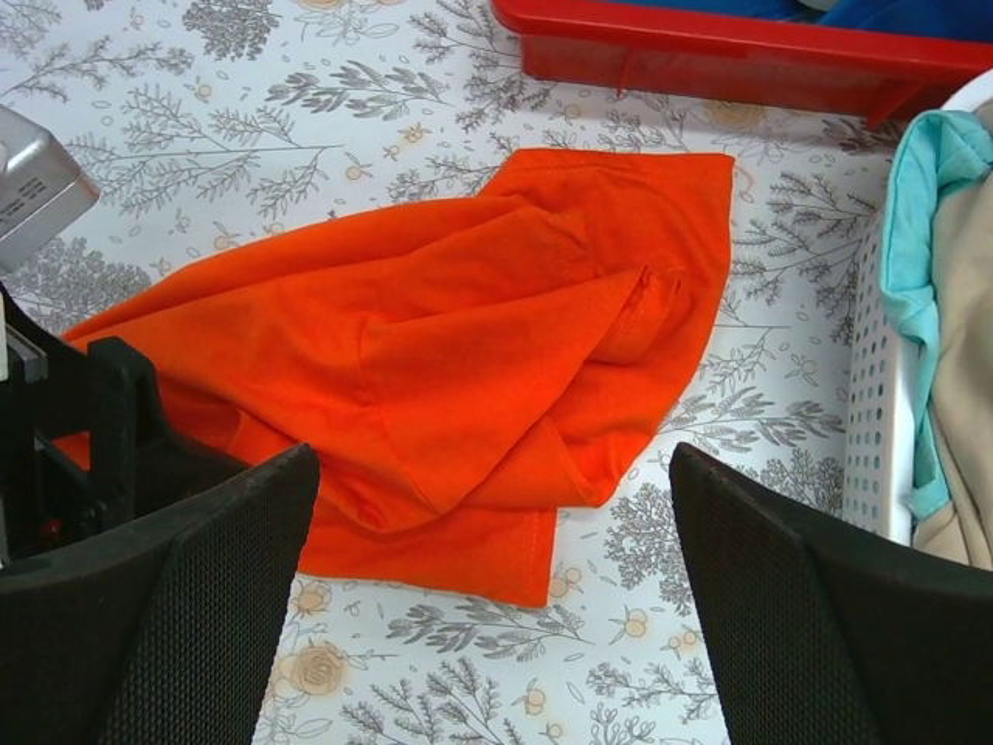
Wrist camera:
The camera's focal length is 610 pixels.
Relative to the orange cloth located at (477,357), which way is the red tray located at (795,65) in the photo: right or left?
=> right
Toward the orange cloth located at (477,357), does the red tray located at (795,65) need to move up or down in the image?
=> down
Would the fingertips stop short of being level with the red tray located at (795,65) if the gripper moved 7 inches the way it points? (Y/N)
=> Y
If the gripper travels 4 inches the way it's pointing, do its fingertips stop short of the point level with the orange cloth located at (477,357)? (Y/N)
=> Y
